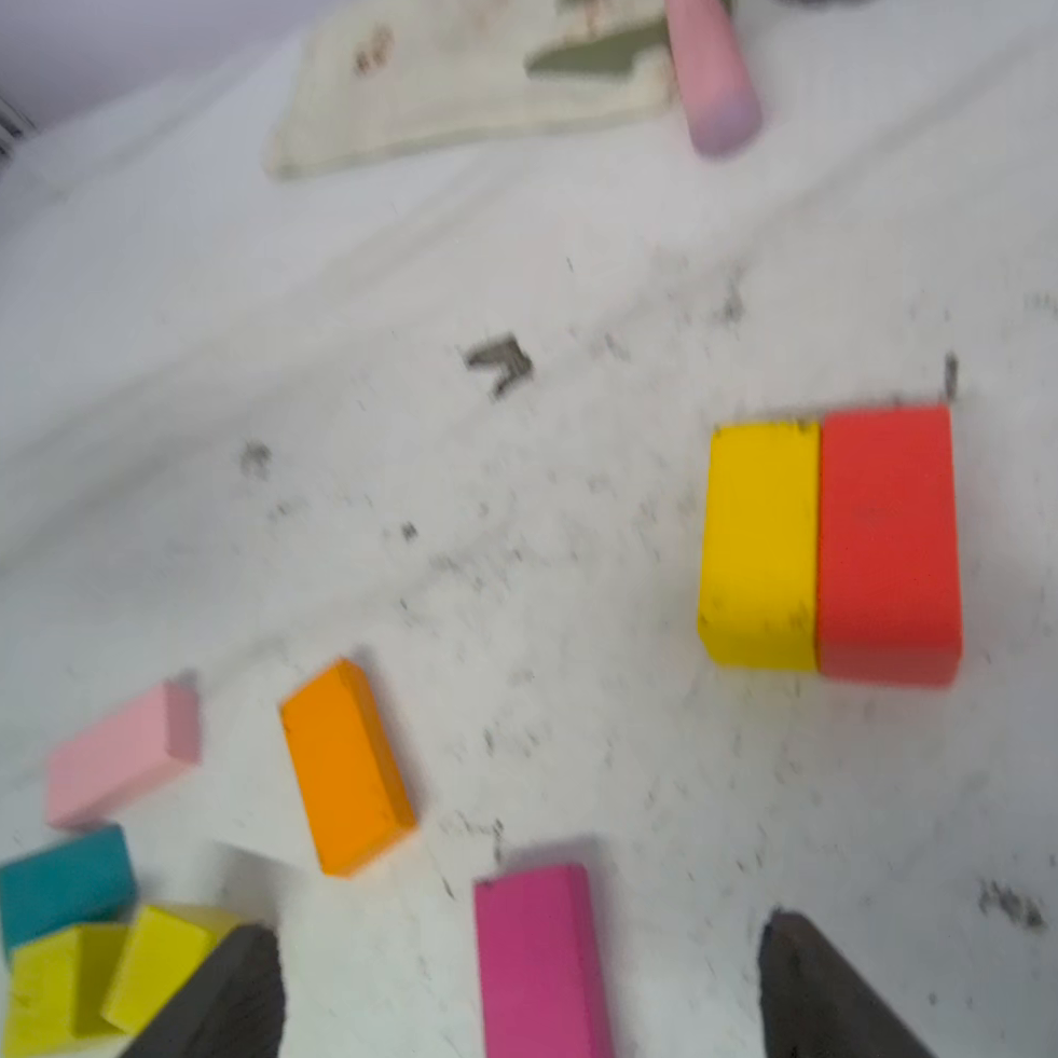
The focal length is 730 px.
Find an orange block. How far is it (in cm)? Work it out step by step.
Location: (354, 795)
Opposite edges: (312, 681), (373, 856)
Size in the image = sqrt((373 - 312)^2 + (856 - 681)^2) = 185 px
True size ≈ 5.8 cm
Depth = focal length * true size / size in the image = 730 * 5.8 / 185 = 22.9 cm
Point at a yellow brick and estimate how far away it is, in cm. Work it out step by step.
Location: (756, 602)
Opposite edges: (703, 545), (816, 547)
Size in the image = sqrt((816 - 703)^2 + (547 - 545)^2) = 113 px
True size ≈ 2.7 cm
Depth = focal length * true size / size in the image = 730 * 2.7 / 113 = 17.4 cm
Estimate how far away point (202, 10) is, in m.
0.501
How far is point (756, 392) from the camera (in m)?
0.237
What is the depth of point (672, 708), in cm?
20.8
